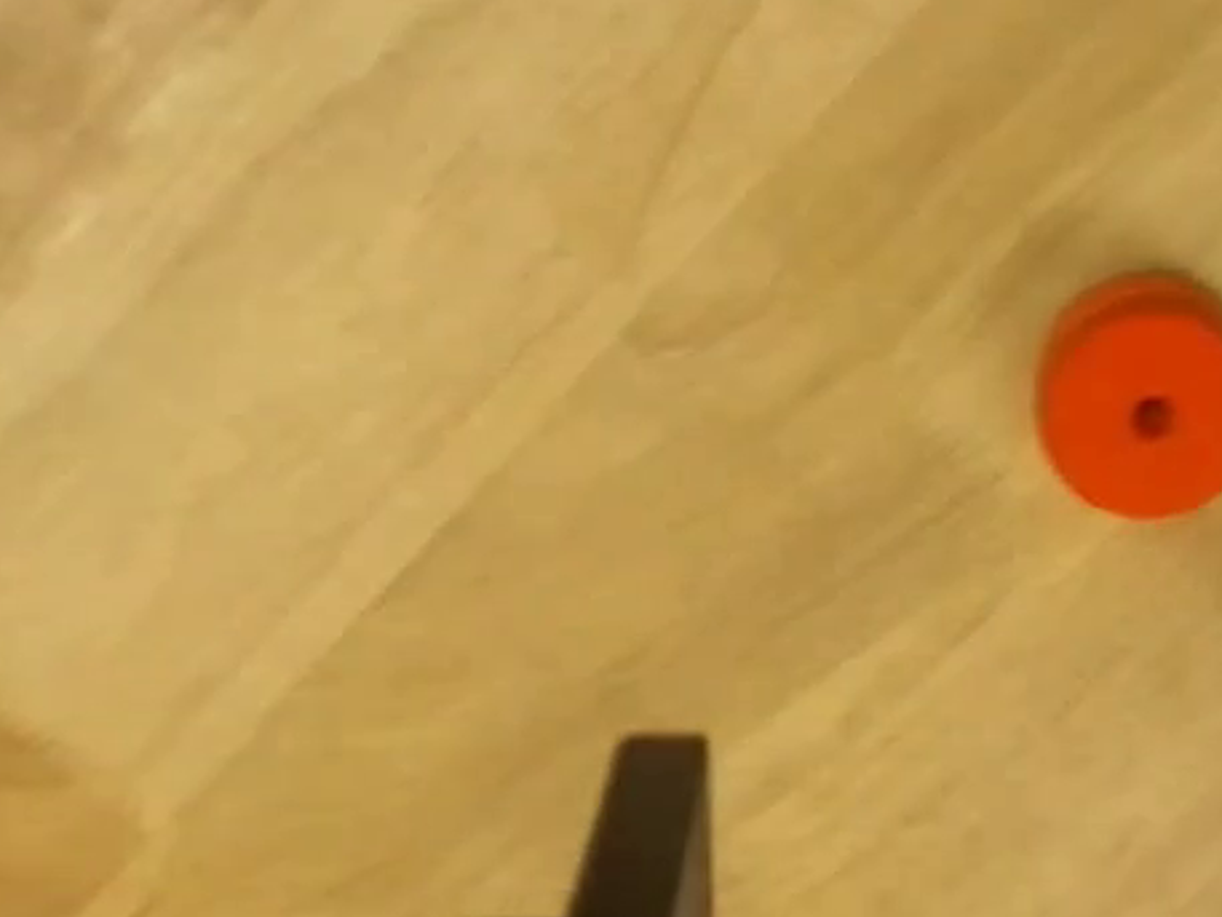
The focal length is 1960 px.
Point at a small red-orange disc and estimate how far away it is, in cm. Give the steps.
Location: (1145, 388)
Edge pixels: (1149, 274), (1149, 517)
Size in pixels = 517 - 274 = 243 px
True size: about 4.1 cm
Distance = focal length * true size / size in pixels = 1960 * 4.1 / 243 = 33.1 cm
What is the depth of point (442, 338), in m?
0.334
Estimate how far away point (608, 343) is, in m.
0.336
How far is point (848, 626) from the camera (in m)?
0.356
